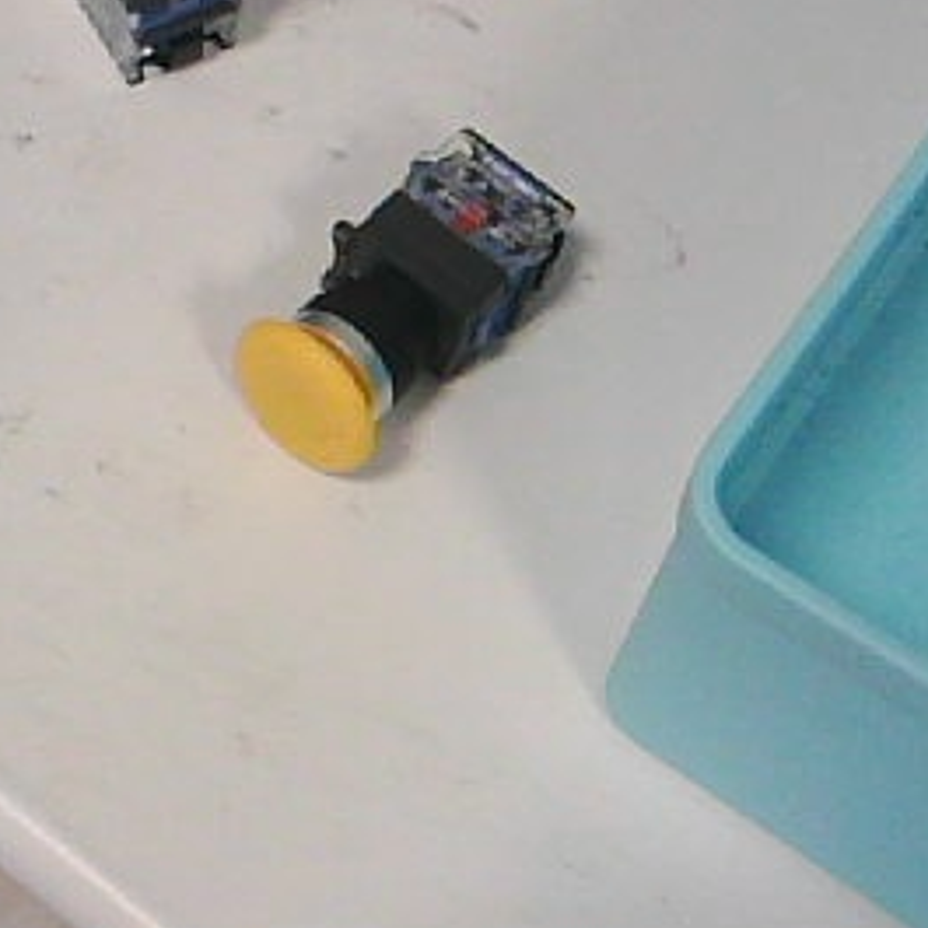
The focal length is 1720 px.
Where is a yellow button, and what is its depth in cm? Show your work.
Location: (306, 386)
Edges: (246, 330), (370, 454)
Size in the image = √((370 − 246)² + (454 − 330)²) = 175 px
Real size ≈ 3.8 cm
Distance from the camera = focal length × real size / size in the image = 1720 × 3.8 / 175 = 37.3 cm
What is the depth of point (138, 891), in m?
0.362
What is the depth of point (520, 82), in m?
0.433
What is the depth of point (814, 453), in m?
0.394
